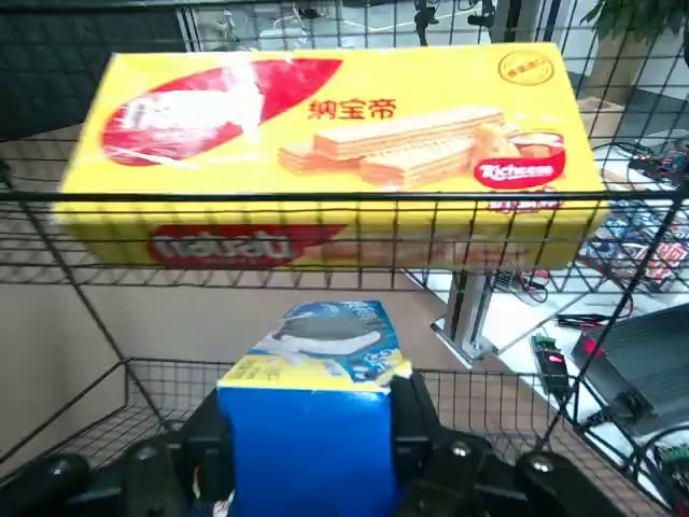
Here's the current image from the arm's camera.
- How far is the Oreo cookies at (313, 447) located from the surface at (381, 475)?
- 2.0 centimeters
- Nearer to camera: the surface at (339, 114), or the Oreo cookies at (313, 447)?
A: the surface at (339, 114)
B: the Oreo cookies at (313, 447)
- B: the Oreo cookies at (313, 447)
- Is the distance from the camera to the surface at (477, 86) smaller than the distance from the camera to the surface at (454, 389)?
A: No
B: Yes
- B: Yes
